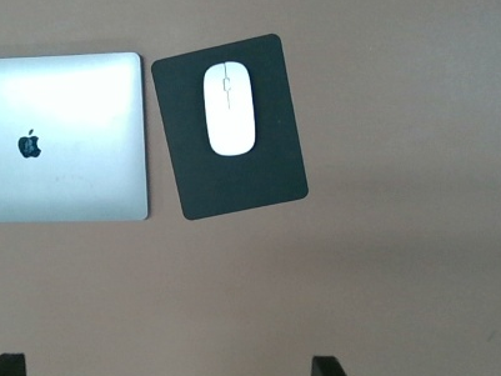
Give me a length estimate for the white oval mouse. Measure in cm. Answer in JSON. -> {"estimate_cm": 11.1}
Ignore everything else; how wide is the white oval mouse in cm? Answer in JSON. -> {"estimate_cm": 5.7}
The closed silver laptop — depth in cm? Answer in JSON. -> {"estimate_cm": 62.2}
